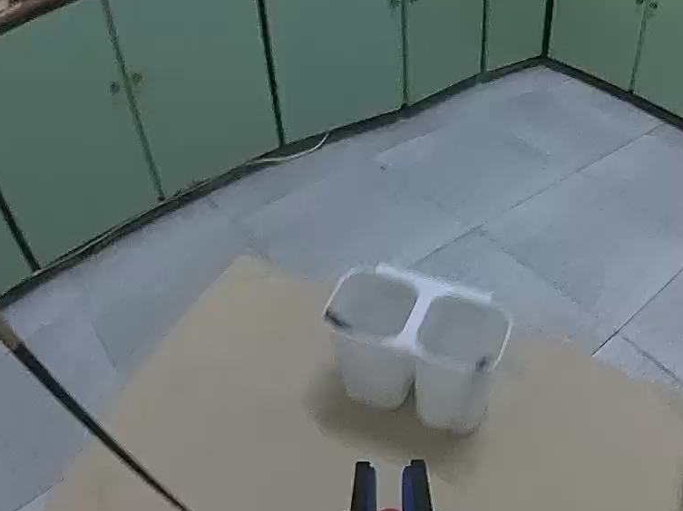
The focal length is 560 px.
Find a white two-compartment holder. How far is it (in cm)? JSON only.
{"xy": [404, 332], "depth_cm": 45.1}
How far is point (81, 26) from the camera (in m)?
1.075
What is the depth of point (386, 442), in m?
0.523
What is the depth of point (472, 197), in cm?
162.0
